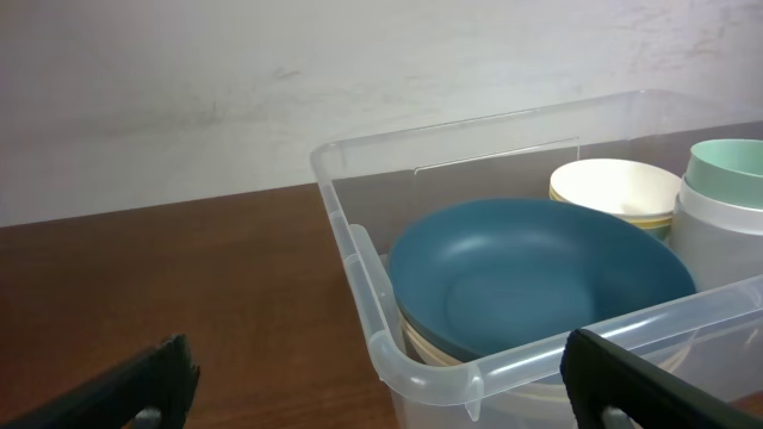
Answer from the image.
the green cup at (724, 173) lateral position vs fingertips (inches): 9.0 to the right
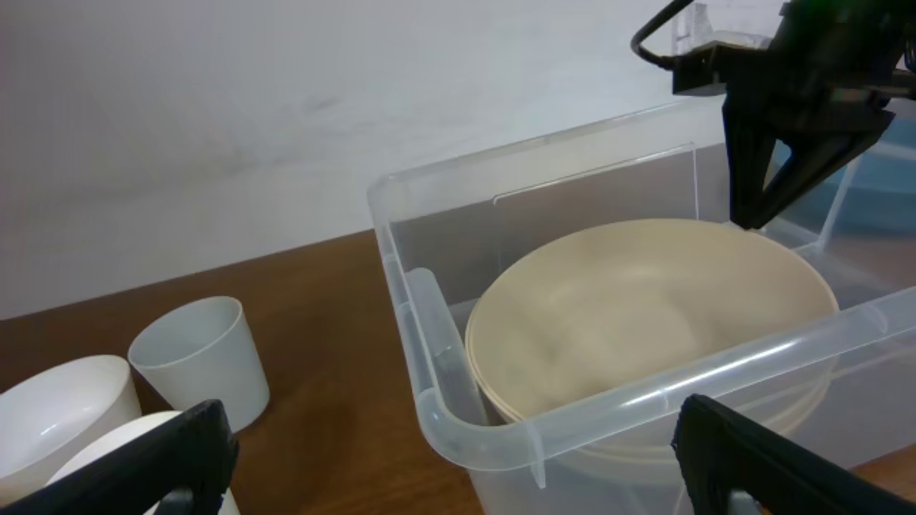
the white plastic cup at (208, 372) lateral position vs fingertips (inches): 6.5 to the left
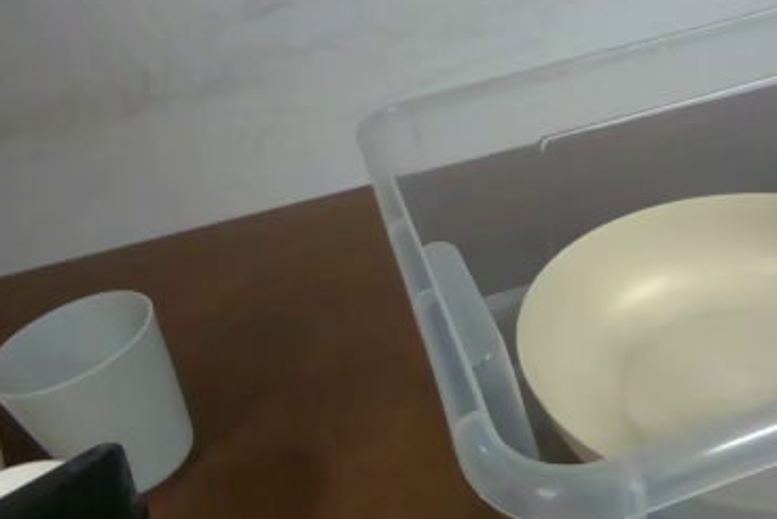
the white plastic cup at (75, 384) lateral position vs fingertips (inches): 6.7 to the left
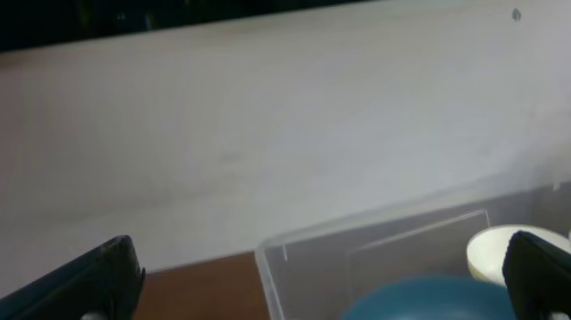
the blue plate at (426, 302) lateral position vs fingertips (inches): 4.1 to the right
